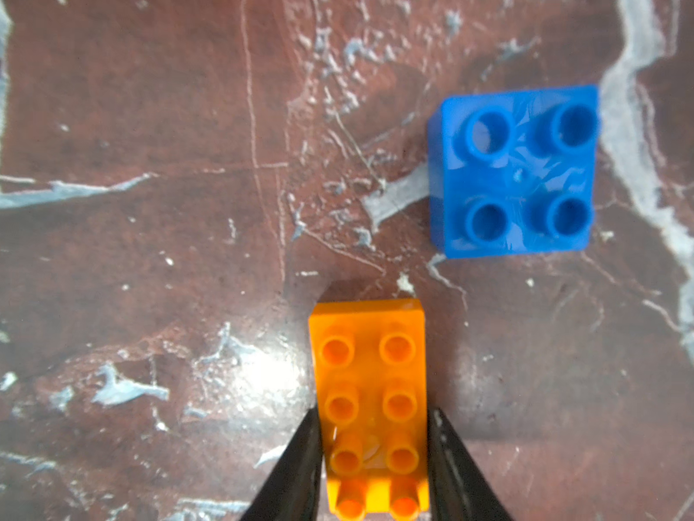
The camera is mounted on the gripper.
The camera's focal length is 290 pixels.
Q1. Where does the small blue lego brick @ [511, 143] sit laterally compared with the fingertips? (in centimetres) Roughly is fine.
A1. 3cm to the right

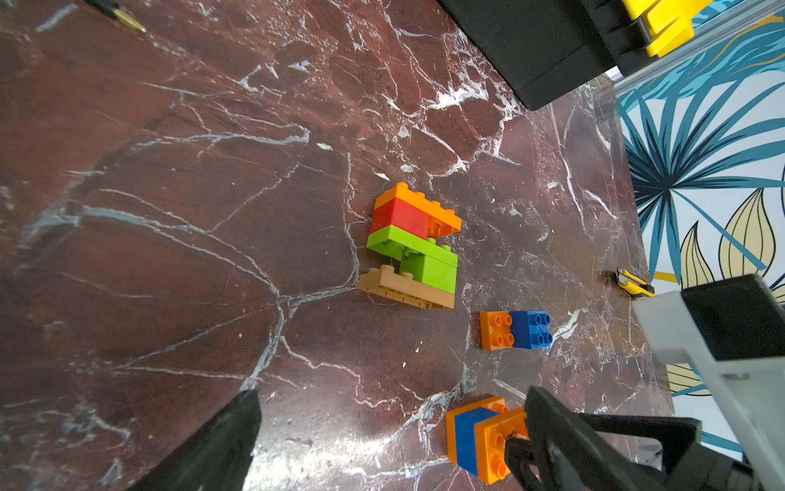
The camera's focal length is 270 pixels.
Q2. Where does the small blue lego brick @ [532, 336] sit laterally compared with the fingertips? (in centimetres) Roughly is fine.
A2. 13cm to the right

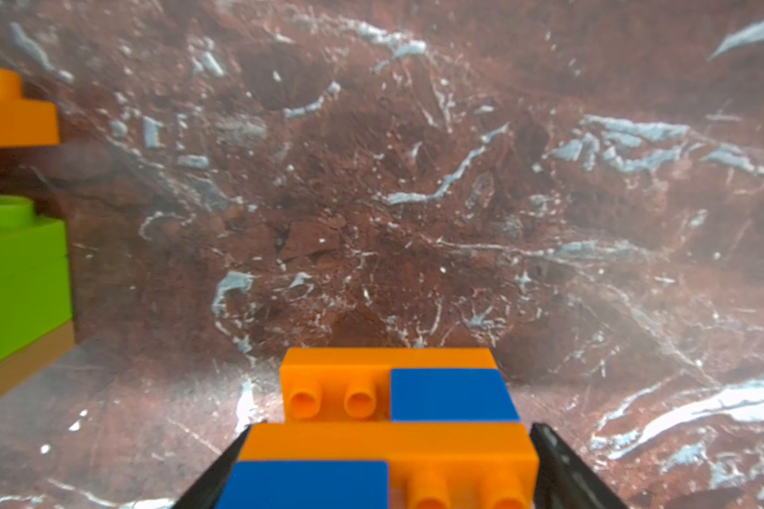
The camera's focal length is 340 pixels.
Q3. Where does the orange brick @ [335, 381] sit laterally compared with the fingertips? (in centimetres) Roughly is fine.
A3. 2cm to the left

